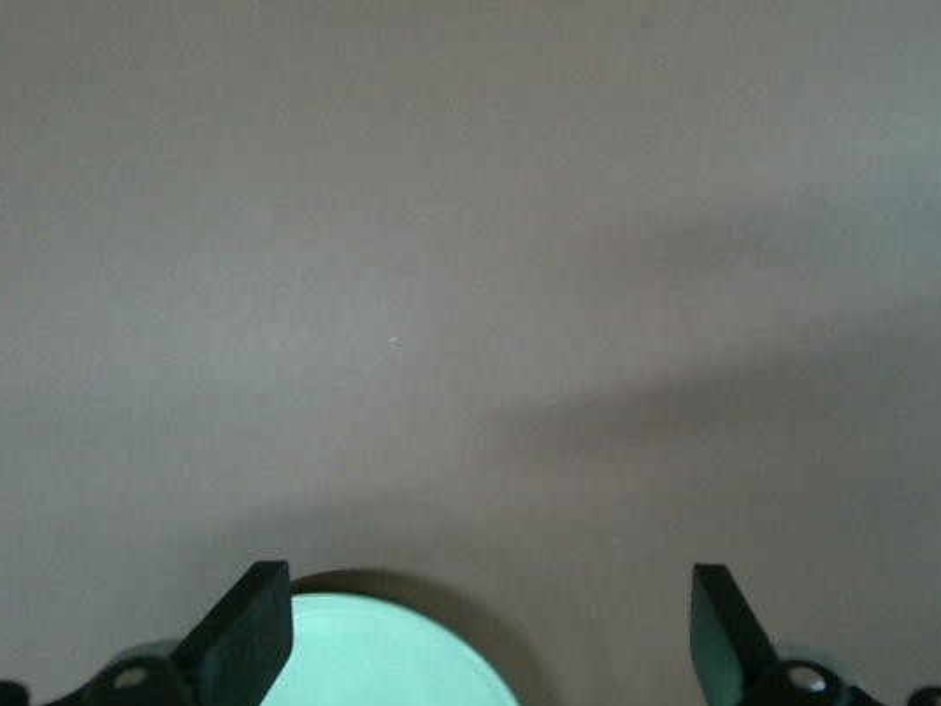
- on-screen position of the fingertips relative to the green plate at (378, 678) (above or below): above
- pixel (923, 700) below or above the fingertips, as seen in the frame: below
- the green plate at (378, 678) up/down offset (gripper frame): 0.118 m down
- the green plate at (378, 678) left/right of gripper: left
